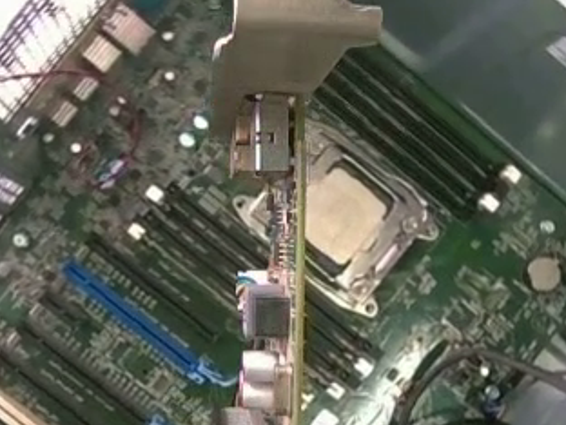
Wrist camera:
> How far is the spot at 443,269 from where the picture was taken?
Depth: 0.417 m.
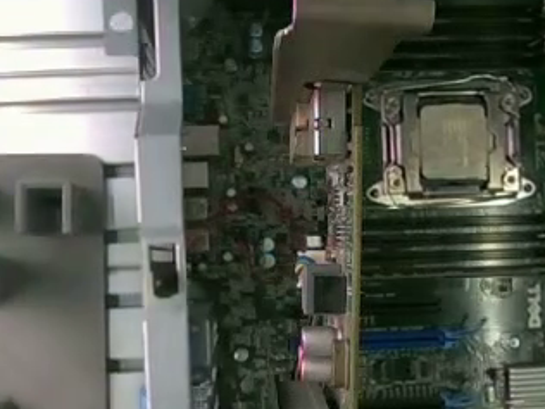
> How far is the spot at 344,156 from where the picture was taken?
Depth: 0.137 m.
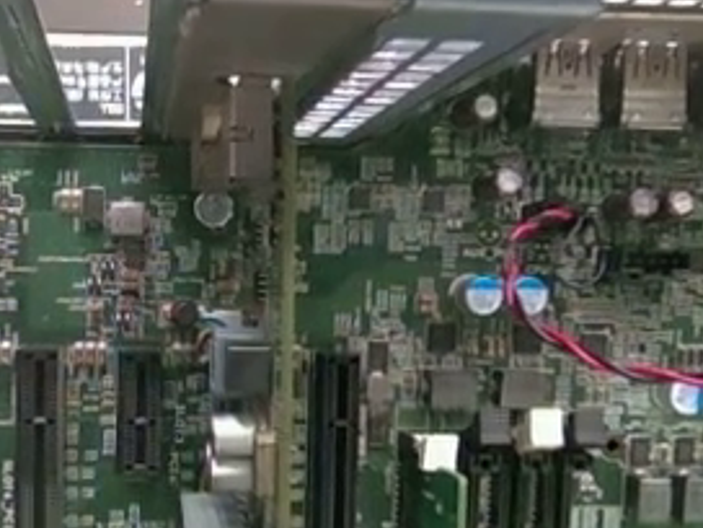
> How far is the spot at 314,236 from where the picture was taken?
Depth: 0.219 m.
